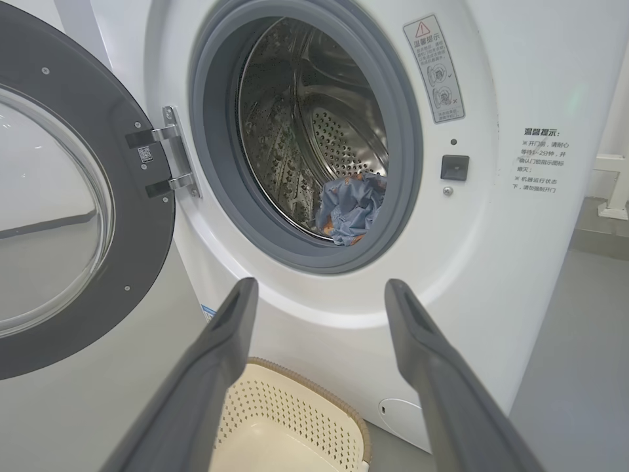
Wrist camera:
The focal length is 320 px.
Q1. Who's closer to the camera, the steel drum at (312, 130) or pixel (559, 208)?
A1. Should be pixel (559, 208).

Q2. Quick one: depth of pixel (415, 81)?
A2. Its depth is about 28.1 centimetres.

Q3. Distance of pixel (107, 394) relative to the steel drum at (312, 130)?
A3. About 75.1 centimetres apart.

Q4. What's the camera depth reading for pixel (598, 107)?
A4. Pixel (598, 107) sits about 20.7 centimetres away.

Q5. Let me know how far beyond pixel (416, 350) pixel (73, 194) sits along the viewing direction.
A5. My estimate is 34.4 centimetres.

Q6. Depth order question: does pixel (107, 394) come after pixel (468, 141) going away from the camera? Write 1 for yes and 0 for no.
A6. 1

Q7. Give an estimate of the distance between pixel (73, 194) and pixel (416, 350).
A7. Roughly 49.3 centimetres in a straight line.

